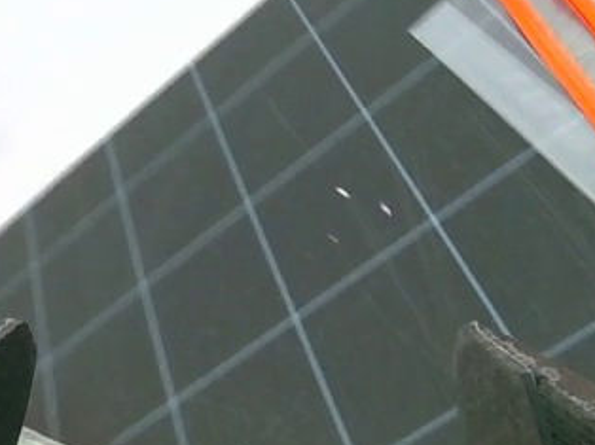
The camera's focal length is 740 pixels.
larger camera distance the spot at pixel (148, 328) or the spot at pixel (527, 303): the spot at pixel (148, 328)
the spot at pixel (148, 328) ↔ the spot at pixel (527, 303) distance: 27.2 centimetres
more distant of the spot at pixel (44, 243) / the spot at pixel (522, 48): the spot at pixel (44, 243)
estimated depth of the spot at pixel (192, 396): 47.9 centimetres
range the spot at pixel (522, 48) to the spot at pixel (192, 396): 30.1 centimetres
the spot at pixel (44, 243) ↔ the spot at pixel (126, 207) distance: 10.0 centimetres
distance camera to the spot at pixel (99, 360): 54.4 centimetres
